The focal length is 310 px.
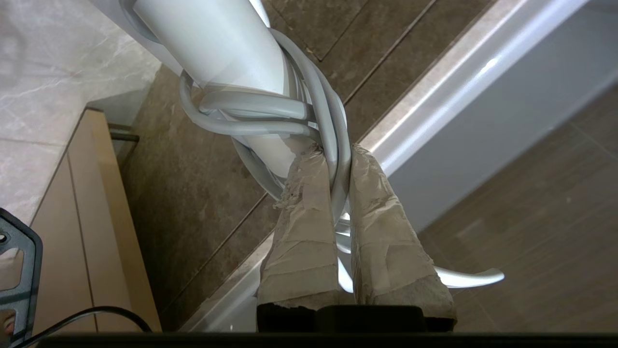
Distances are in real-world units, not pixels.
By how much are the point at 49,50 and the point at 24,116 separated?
0.644ft

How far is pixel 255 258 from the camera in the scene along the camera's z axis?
54.1 cm

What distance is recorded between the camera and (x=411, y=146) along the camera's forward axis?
18.32 inches

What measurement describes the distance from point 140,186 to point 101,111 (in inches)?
9.32

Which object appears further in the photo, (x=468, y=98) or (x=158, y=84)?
(x=158, y=84)

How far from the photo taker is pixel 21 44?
2.120ft

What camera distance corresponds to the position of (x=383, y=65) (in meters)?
0.412

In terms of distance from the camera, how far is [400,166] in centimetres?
49.6

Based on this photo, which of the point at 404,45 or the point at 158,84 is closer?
the point at 404,45

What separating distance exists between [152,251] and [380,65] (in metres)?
0.666

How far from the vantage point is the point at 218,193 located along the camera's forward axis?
0.620 metres

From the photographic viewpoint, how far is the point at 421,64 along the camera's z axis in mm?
380

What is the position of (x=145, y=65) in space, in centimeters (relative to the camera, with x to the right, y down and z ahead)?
(-43.5, -29.1, 81.7)

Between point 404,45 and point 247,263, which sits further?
point 247,263

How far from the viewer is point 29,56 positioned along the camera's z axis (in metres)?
0.670

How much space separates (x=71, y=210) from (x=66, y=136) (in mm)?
211

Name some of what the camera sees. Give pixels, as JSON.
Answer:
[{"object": "grey-white cord", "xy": [337, 160]}]

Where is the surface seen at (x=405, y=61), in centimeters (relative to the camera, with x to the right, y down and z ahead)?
(12.2, -14.5, 39.2)
